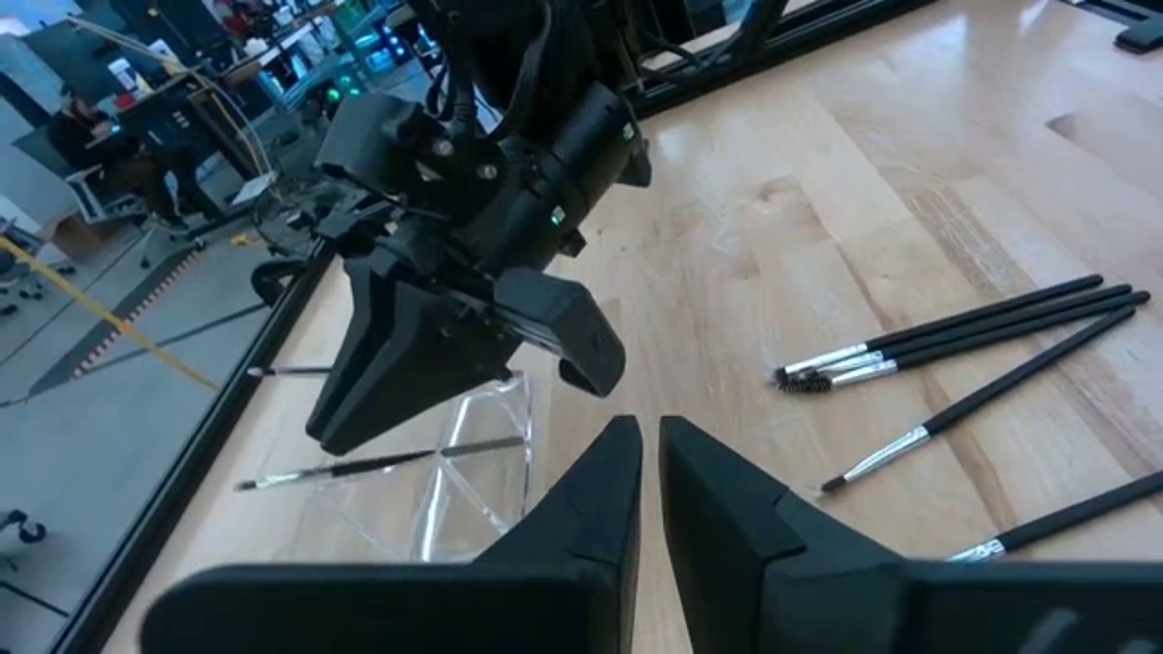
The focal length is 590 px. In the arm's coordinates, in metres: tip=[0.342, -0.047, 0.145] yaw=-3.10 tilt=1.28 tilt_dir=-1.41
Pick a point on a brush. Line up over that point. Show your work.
Brush: pixel (991, 391)
Going straight down, the gripper lands: below the image
Gap right in the image ≈ 0.118 m
Gap up in the image ≈ 0.107 m
Image right, in the arm's axes = (cos(yaw), sin(yaw)) = (cos(-3.10), sin(-3.10)) = (-0.999, -0.042)
Image up, in the arm's axes = (-sin(yaw), cos(yaw)) = (0.042, -0.999)
Move = gap right × image right + gap up × image up = 0.118 × (-0.999, -0.042) + 0.107 × (0.042, -0.999) = (-0.113, -0.112) m
Target = tip + move = (0.342, -0.047) + (-0.113, -0.112) = (0.229, -0.159) m
Length of the move = √((-0.113)² + (-0.112)²) = 0.159 m
Lined up before moving (within 0.02 m)? 0.159 ≥ 0.02, so no
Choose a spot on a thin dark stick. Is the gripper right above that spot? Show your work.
Thin dark stick: pixel (1056, 524)
Going straight down, the gripper lands: below the image
Gap right in the image ≈ 0.108 m
Gap up in the image ≈ 0.047 m
Image right, in the arm's axes = (cos(yaw), sin(yaw)) = (cos(-3.10), sin(-3.10)) = (-0.999, -0.042)
Image up, in the arm's axes = (-sin(yaw), cos(yaw)) = (0.042, -0.999)
Move = gap right × image right + gap up × image up = 0.108 × (-0.999, -0.042) + 0.047 × (0.042, -0.999) = (-0.106, -0.051) m
Target = tip + move = (0.342, -0.047) + (-0.106, -0.051) = (0.236, -0.098) m
Length of the move = √((-0.106)² + (-0.051)²) = 0.118 m
Lined up (within 0.02 m)? 0.118 ≥ 0.02, so no
